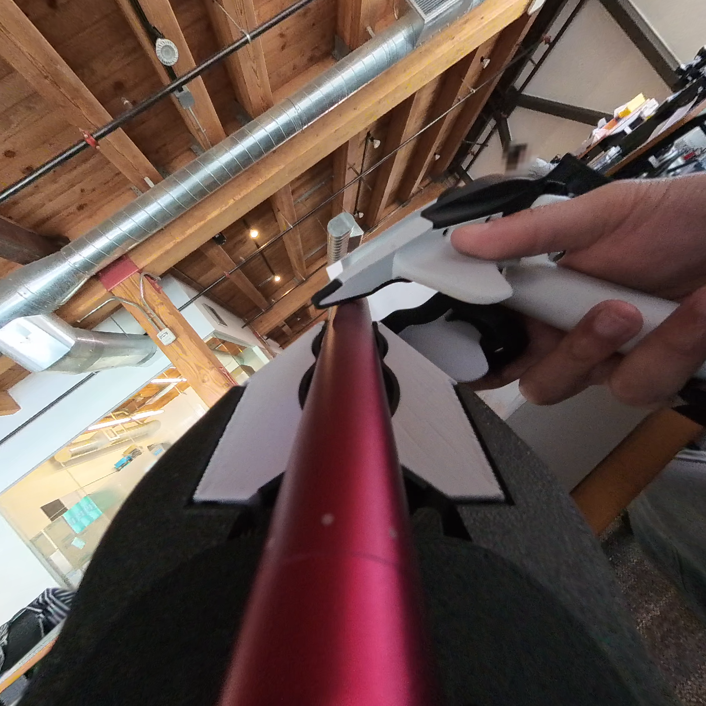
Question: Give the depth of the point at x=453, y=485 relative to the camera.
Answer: Looks like 0.2 feet.

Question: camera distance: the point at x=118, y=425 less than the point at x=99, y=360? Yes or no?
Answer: no

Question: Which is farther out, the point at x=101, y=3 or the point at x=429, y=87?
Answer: The farther one is the point at x=429, y=87.

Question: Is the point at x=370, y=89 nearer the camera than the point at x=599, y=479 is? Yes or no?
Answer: no

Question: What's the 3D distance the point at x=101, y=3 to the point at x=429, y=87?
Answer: It comes to 14.8 feet.

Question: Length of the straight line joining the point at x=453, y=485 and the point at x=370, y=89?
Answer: Just about 13.4 feet.

